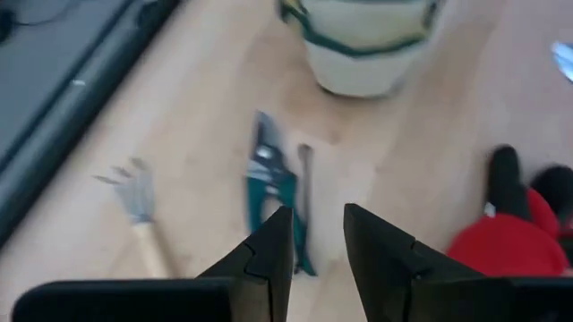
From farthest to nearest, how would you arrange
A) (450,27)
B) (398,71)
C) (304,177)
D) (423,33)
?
(450,27) > (304,177) > (398,71) > (423,33)

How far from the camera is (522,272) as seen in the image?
187 millimetres

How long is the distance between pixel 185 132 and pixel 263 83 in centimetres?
10.0

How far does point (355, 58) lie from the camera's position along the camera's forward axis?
21.1cm

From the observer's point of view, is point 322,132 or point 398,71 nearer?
point 398,71

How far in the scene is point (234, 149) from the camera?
298 millimetres

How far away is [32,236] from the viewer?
29.0 cm

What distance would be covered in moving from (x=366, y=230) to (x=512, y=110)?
28.7cm

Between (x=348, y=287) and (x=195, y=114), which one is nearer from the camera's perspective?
(x=348, y=287)

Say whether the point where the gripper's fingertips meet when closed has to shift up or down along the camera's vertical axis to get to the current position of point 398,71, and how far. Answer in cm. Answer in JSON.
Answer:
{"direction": "up", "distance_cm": 9.6}

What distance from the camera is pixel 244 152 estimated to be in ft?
0.970

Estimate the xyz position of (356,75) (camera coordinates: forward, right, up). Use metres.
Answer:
(0.241, 0.056, 0.073)

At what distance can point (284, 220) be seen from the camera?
8.9cm

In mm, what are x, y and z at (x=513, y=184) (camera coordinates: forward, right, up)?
(224, 175, -16)

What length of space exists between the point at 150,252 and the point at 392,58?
0.261 metres

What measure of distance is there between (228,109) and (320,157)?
113 millimetres

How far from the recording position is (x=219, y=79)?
1.070 feet

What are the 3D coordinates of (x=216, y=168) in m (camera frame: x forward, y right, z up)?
(0.294, -0.074, -0.005)

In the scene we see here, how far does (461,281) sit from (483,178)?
266 millimetres

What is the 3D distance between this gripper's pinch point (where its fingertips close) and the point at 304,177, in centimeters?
17.2

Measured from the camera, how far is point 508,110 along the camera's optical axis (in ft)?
0.917

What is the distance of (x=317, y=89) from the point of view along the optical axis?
0.308 meters

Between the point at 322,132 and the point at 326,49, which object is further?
the point at 322,132

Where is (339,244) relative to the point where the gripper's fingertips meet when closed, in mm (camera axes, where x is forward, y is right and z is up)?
(150, 35, -53)

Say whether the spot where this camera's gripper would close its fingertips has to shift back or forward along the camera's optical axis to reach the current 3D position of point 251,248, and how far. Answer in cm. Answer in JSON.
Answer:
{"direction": "back", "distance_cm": 3.9}

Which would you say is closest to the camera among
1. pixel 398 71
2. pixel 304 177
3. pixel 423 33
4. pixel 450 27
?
pixel 423 33

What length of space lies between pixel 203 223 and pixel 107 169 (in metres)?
0.125
